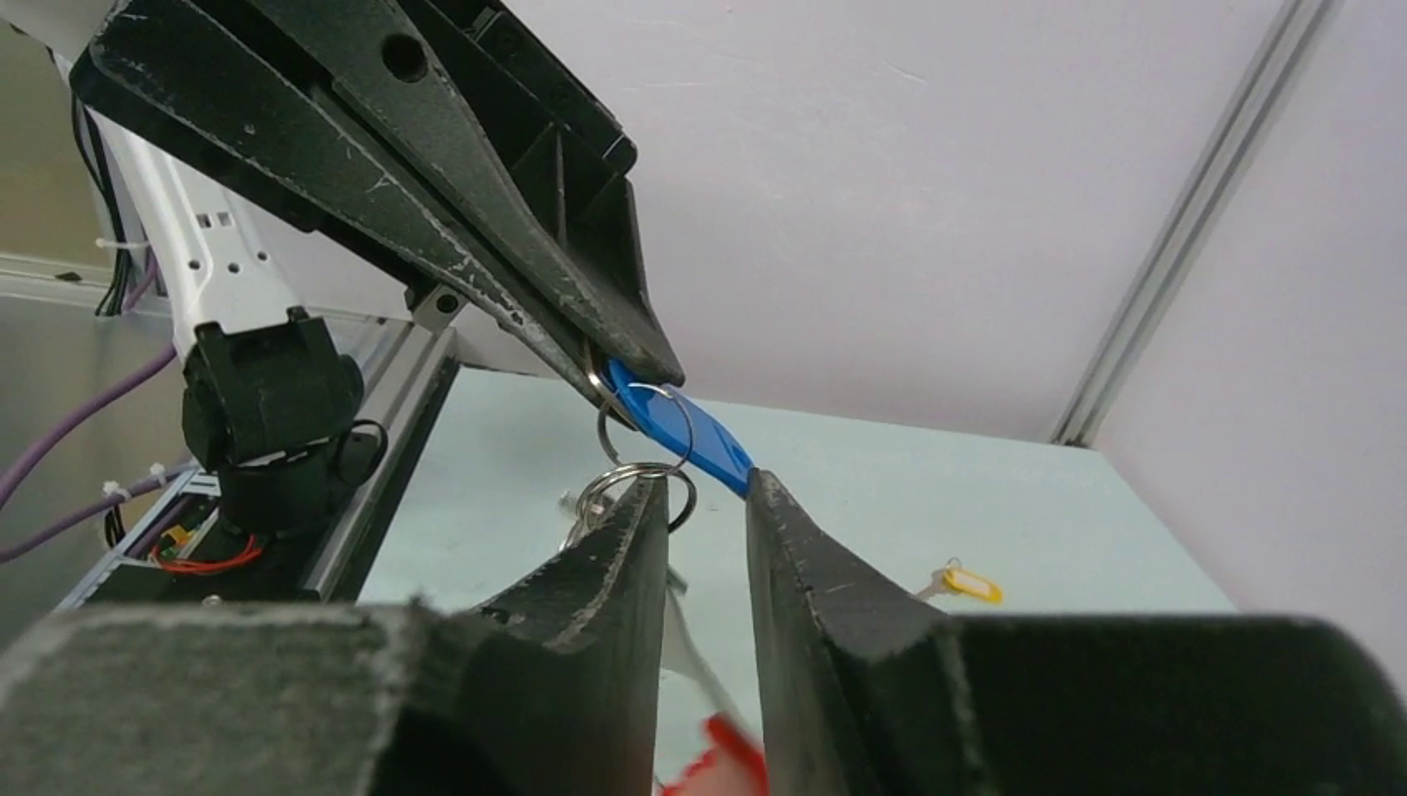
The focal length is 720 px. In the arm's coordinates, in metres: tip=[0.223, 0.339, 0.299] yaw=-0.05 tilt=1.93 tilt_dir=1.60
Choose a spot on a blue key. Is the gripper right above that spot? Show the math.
Blue key: pixel (681, 428)
Spot straight below the gripper: (706, 482)
Gap right in the picture ≈ -0.008 m
Gap up in the picture ≈ -0.006 m (as if seen from straight overhead; perspective puts the point's pixel above the landing spot)
Picture right, in the arm's axes = (cos(yaw), sin(yaw)) = (cos(-0.05), sin(-0.05)) = (0.999, -0.050)
Picture up, in the arm's axes = (-sin(yaw), cos(yaw)) = (0.050, 0.999)
Move = gap right × picture right + gap up × picture up = -0.008 × (0.999, -0.050) + (-0.006) × (0.050, 0.999) = (-0.008, -0.006) m
Target = tip + move = (0.223, 0.339) + (-0.008, -0.006) = (0.215, 0.333) m
Length of the move = √((-0.008)² + (-0.006)²) = 0.010 m
Lined up (within 0.02 m)? 0.010 < 0.02, so yes
